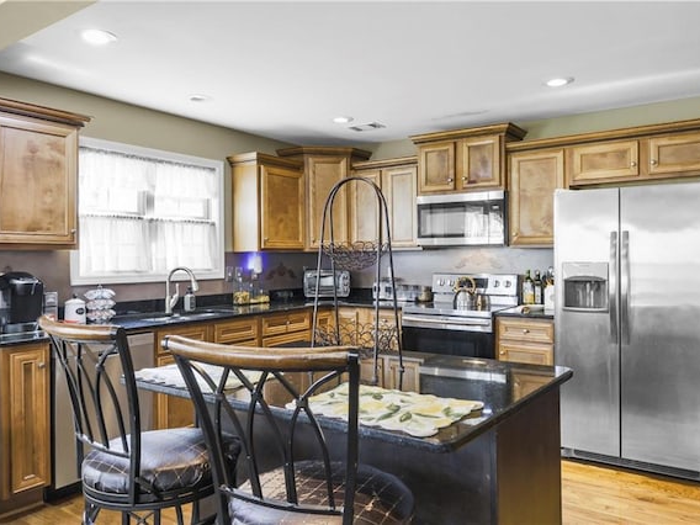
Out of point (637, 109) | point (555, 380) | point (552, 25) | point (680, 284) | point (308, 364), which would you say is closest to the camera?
point (308, 364)

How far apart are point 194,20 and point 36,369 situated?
1.96m

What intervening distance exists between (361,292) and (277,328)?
1.35 m

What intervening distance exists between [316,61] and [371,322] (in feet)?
7.88

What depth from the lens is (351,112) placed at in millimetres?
4341

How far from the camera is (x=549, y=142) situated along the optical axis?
412 centimetres

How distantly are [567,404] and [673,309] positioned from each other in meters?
0.89

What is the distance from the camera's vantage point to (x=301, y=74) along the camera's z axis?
3.43 metres

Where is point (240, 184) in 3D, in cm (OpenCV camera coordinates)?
(-95, -68, 486)

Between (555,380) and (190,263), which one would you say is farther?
(190,263)

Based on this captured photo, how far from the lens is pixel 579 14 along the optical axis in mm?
2592

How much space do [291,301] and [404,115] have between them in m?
2.02

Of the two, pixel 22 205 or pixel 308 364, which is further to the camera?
pixel 22 205

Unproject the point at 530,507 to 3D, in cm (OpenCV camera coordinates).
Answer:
(60, 81, 184)

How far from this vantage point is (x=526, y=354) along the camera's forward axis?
3897 mm

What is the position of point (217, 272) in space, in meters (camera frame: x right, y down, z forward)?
(-1.14, 0.09, 4.81)

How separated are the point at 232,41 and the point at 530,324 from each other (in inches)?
104

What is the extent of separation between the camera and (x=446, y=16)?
8.60 feet

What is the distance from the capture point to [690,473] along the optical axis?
127 inches

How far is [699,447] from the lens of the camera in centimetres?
319

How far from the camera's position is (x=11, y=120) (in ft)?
10.2

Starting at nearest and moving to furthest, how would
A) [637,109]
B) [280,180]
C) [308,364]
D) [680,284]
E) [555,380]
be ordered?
[308,364], [555,380], [680,284], [637,109], [280,180]

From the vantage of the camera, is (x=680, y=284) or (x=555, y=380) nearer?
(x=555, y=380)
